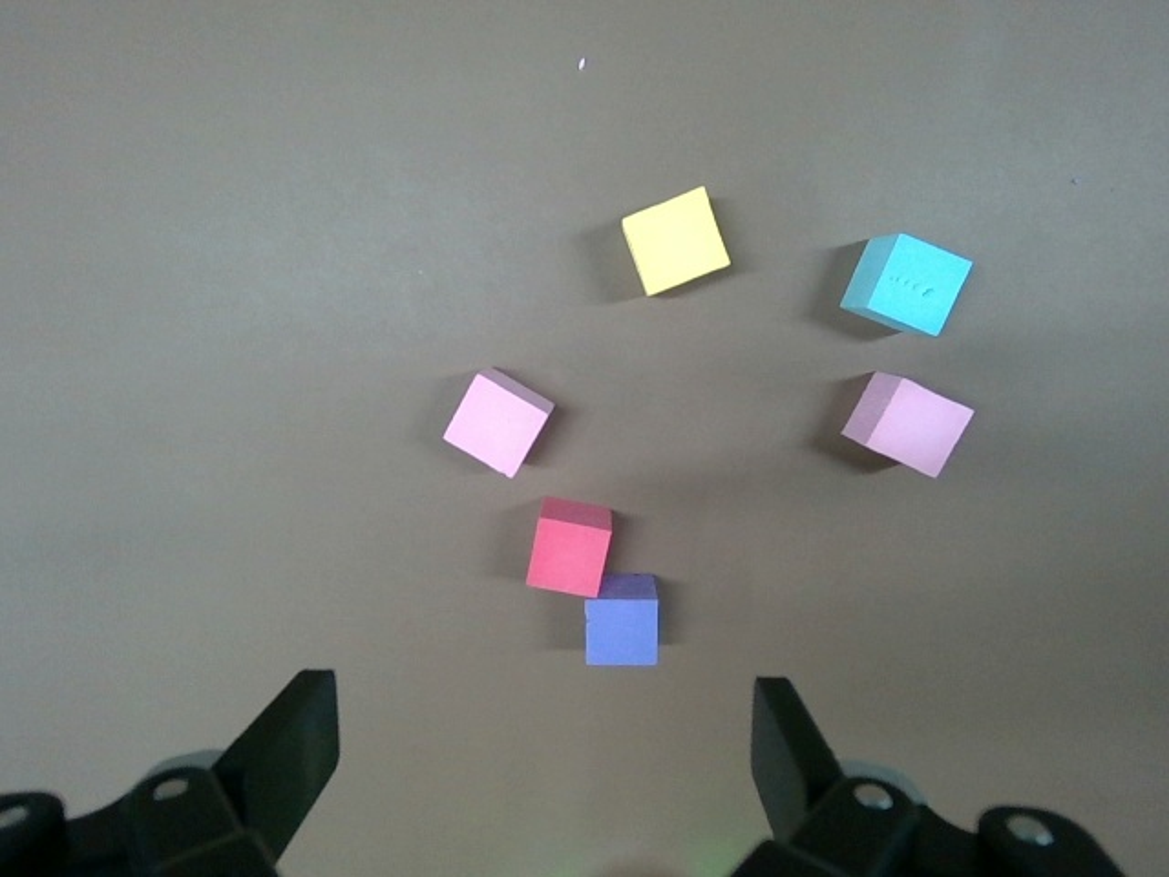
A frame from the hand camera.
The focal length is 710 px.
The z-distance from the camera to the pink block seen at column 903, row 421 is 54 cm.
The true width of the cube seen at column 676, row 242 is 6 cm.
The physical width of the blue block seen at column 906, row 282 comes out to 7 cm.
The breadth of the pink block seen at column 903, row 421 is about 8 cm.
